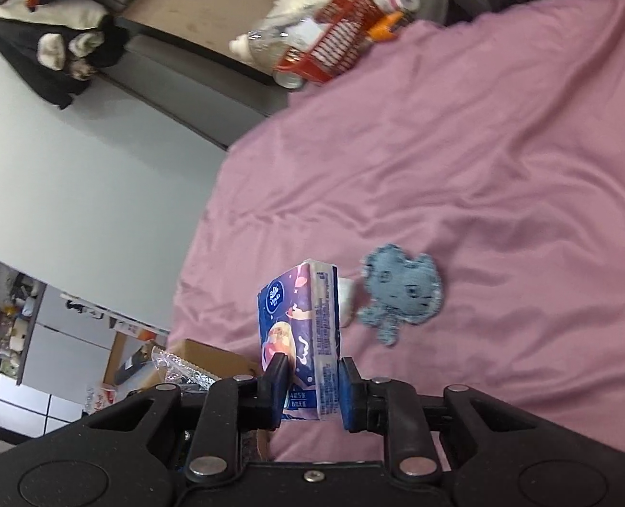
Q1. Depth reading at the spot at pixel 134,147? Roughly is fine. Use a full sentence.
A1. The scene depth at the spot at pixel 134,147 is 1394 mm.

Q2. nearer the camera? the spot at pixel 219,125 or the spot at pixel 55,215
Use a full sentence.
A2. Measured from the camera, the closer of the spot at pixel 219,125 and the spot at pixel 55,215 is the spot at pixel 55,215.

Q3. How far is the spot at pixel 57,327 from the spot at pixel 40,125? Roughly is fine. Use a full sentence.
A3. The actual distance between the spot at pixel 57,327 and the spot at pixel 40,125 is close to 1540 mm.

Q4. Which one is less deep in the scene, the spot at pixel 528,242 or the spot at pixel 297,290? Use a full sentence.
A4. Checking the spot at pixel 528,242 against the spot at pixel 297,290, the one with less depth is the spot at pixel 297,290.

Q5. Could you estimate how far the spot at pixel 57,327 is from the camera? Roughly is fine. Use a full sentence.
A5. The distance between the camera and the spot at pixel 57,327 comes out to 2008 mm.

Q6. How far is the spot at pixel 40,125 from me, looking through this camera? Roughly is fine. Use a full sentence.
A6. The camera is separated from the spot at pixel 40,125 by 1096 mm.

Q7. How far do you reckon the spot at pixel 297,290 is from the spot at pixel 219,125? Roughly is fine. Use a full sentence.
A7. The real-world distance between the spot at pixel 297,290 and the spot at pixel 219,125 is approximately 1560 mm.

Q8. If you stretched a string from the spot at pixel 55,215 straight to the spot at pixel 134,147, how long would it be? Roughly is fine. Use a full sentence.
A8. The actual distance between the spot at pixel 55,215 and the spot at pixel 134,147 is close to 458 mm.

